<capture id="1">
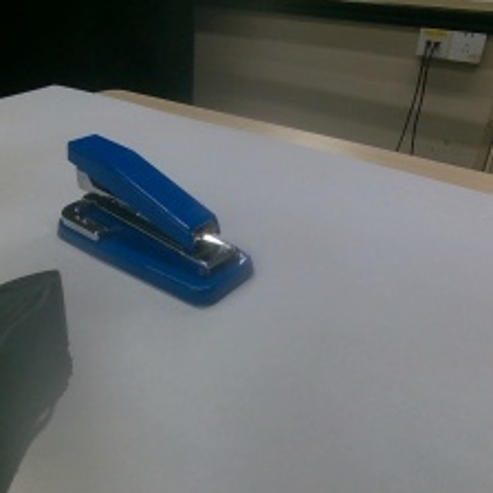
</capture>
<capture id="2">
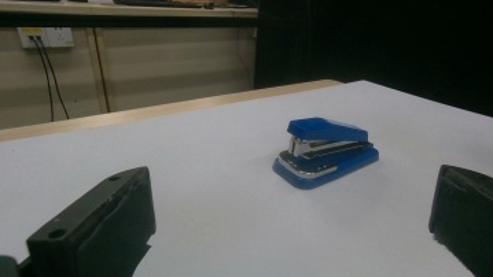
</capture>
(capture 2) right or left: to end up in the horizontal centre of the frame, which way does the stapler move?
Left.
